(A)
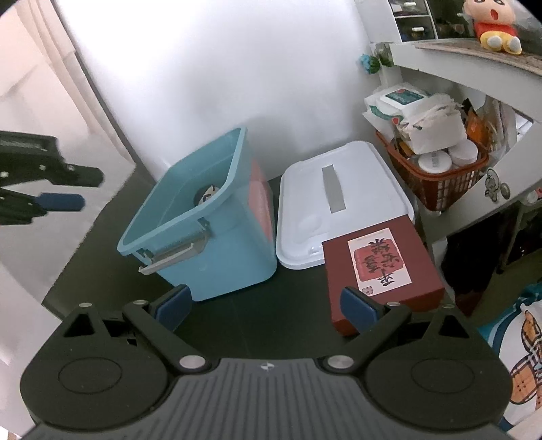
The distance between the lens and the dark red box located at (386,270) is 21.0 cm.
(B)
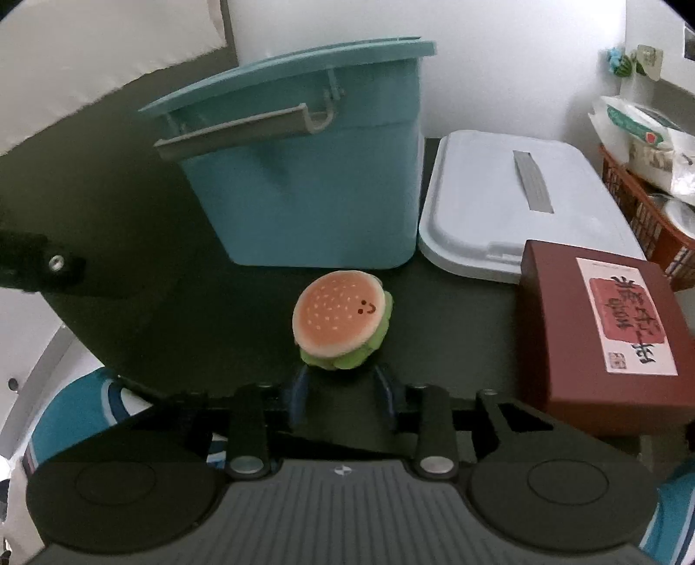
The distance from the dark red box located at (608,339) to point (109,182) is 35.8 cm.
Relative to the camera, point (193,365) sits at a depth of 19.0 cm.
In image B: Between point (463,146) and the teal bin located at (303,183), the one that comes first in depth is the teal bin located at (303,183).
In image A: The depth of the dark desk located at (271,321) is 28.4 cm.
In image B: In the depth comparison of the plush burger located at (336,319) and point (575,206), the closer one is the plush burger located at (336,319).
